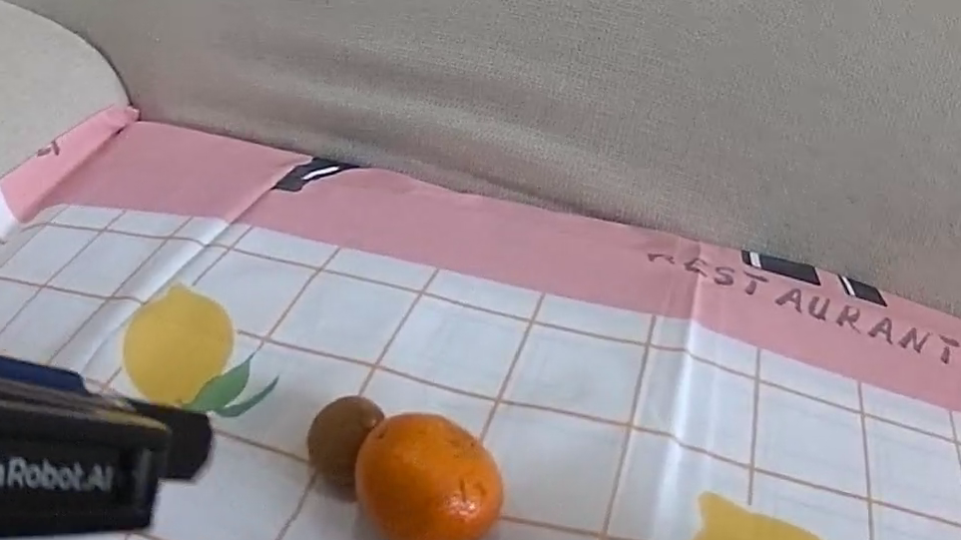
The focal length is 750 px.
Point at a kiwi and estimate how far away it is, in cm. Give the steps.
Pixel: (343, 437)
Endpoints: (322, 478), (358, 397)
Size in the image = sqrt((358 - 322)^2 + (478 - 397)^2) = 89 px
Physical size: about 3.0 cm
Distance = focal length * physical size / size in the image = 750 * 3.0 / 89 = 25.3 cm
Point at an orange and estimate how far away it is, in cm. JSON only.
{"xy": [428, 485], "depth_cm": 20.8}
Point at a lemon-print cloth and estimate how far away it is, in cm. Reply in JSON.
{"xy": [616, 390], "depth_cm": 29.0}
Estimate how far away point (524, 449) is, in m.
0.265
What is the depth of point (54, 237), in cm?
33.9
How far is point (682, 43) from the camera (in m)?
0.378
